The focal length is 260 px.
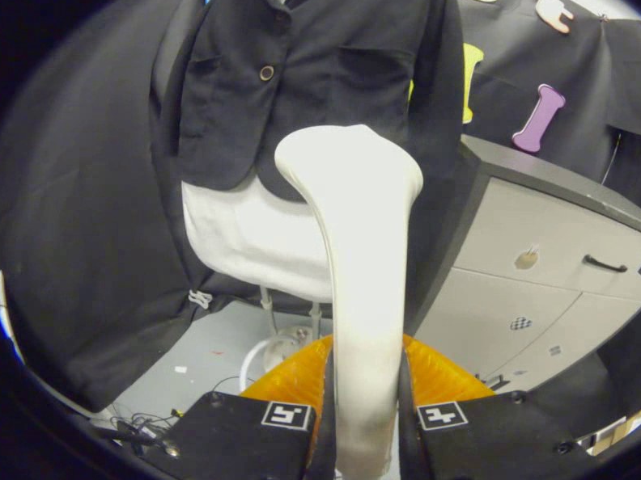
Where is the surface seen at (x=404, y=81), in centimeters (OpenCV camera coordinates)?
(8.7, -21.4, 23.8)

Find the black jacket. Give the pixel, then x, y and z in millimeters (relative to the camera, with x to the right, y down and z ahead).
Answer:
(315,60), at (-21, -253, 248)

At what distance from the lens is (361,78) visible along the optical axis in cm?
25.0

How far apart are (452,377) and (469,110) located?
0.81 metres

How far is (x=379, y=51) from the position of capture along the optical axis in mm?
223

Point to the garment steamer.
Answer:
(361,263)

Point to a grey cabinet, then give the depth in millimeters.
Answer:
(558, 254), 253 millimeters

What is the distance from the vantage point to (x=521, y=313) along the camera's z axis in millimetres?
337

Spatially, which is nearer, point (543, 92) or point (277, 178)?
point (277, 178)

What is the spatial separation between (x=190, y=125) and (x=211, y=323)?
3.952 feet

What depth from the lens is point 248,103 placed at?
0.29 metres

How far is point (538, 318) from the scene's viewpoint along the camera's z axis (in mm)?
334

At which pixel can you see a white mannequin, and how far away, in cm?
(251, 238), 37.6 cm

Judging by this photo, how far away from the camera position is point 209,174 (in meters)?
0.34

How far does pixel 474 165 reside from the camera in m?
0.24

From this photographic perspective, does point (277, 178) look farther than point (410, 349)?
Yes

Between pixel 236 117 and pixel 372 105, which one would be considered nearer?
pixel 372 105

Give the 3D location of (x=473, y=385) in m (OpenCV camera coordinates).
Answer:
(0.057, 0.070, 0.076)

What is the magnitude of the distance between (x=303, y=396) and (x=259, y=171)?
31.2 cm

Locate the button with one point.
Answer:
(266, 73)

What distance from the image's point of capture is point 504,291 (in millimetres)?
320

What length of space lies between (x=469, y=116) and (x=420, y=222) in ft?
1.72
